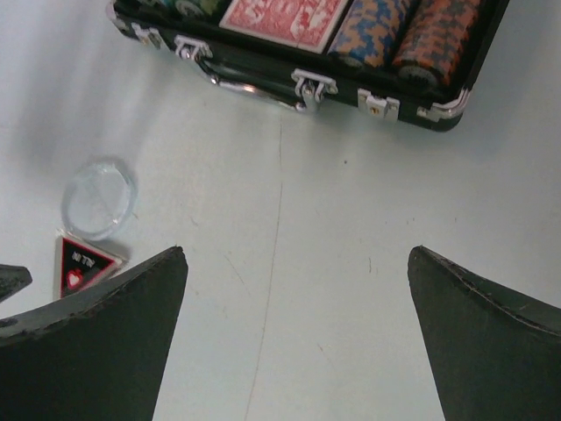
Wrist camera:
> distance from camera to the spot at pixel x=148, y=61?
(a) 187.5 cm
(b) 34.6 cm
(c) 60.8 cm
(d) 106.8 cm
(b) 34.6 cm
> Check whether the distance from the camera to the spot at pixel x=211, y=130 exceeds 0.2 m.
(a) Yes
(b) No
(a) Yes
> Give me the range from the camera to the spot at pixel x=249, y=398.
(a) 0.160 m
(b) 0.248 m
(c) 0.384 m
(b) 0.248 m
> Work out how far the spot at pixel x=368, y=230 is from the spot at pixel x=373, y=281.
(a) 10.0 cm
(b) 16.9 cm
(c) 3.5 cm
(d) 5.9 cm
(c) 3.5 cm
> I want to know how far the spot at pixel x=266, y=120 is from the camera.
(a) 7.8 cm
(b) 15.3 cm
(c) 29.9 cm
(c) 29.9 cm
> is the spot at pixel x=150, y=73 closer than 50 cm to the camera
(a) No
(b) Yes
(b) Yes
